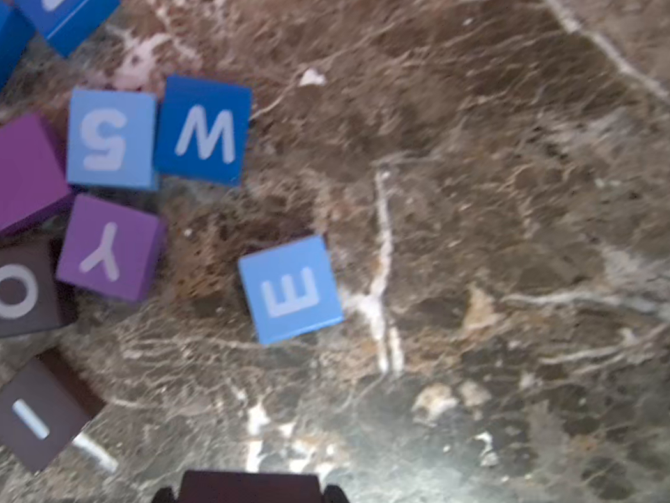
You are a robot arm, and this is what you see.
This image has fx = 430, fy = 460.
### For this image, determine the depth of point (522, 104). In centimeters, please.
around 17.7 cm

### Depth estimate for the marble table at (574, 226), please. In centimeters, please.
around 18.1 cm

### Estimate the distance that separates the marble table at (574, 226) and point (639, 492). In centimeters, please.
around 9.7 cm

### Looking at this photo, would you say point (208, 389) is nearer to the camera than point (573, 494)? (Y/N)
Y

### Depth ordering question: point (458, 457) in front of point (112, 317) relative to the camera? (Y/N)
N

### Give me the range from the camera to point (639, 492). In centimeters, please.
around 18.5 cm

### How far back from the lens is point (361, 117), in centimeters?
around 16.7 cm

